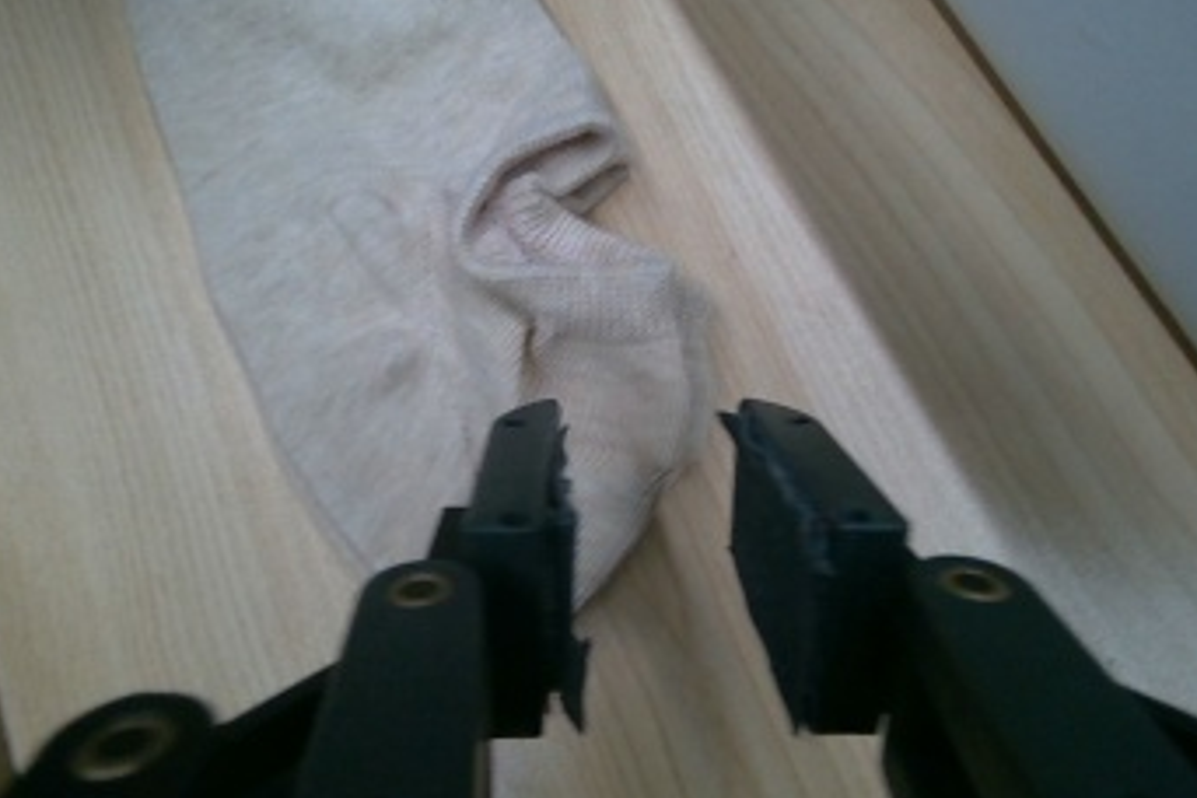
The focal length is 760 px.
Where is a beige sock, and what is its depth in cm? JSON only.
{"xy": [386, 120], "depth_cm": 15.9}
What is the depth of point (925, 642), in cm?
6.3
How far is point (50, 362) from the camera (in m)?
0.155
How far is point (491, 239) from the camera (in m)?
0.146
